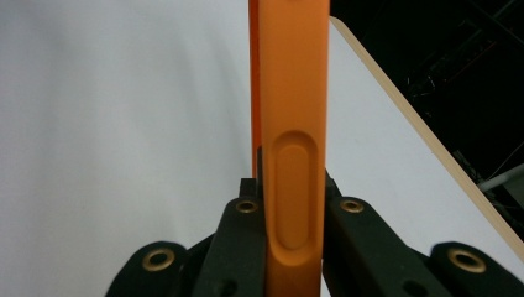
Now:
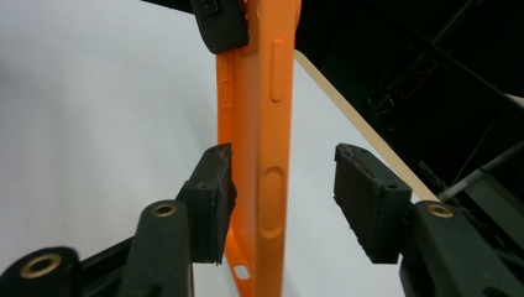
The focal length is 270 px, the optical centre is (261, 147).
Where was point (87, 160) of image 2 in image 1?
[118, 117]
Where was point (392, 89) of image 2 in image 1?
[435, 70]
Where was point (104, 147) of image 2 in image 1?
[135, 106]
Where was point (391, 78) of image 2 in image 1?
[435, 58]
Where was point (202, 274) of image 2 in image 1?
hidden
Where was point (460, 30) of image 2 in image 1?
out of view
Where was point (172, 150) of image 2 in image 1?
[203, 114]
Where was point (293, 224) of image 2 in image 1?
hidden
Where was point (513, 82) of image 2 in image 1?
out of view
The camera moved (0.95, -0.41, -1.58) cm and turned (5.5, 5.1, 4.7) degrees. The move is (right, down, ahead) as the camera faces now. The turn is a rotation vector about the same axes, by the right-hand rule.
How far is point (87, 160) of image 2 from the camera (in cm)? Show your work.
In image 1: (118, 117)
Lens distortion: small
Without the rotation = (118, 117) rotated by (-5.5, -5.1, -4.7) degrees = (85, 156)
Parallax in y = 156 - 160 = -4 px, too small to triangulate
Estimated depth ≈ 21.3 cm
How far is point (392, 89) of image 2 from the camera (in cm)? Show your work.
In image 1: (435, 70)
Lens distortion: small
Without the rotation = (435, 70) rotated by (-5.5, -5.1, -4.7) degrees = (394, 88)
Parallax in x = 394 - 392 = 2 px, too small to triangulate
Estimated depth ≈ 189.2 cm
